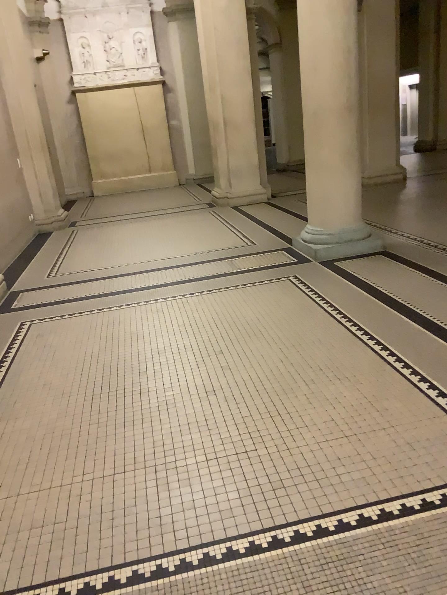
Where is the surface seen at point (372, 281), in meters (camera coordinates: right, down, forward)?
(1.25, -0.08, 4.11)

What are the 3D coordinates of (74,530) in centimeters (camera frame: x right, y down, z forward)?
(-55, 89, 183)

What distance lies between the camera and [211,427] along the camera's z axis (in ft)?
7.79

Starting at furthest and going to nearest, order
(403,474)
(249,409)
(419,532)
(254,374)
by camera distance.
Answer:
(254,374) → (249,409) → (403,474) → (419,532)

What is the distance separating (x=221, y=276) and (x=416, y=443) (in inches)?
114

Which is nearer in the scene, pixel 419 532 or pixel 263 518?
pixel 419 532

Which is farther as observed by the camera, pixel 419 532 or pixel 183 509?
pixel 183 509

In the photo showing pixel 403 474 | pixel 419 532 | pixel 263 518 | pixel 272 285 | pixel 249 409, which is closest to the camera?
pixel 419 532

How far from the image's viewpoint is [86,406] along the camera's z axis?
2684 millimetres

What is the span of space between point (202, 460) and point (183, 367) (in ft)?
3.00

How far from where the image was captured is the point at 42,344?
3643 millimetres

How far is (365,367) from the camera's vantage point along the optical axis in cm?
276

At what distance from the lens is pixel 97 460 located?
7.26 ft

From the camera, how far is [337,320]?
3.42m

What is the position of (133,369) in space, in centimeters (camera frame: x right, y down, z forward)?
(-56, 49, 306)

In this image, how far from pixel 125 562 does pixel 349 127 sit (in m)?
4.16

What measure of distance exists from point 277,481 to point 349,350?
1.21m

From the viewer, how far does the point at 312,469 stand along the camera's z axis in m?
2.00

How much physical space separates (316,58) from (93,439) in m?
3.81

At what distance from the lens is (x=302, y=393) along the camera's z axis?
2578 mm

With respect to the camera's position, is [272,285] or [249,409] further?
[272,285]

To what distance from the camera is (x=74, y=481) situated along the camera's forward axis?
2.09m

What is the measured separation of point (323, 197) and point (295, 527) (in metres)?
3.71
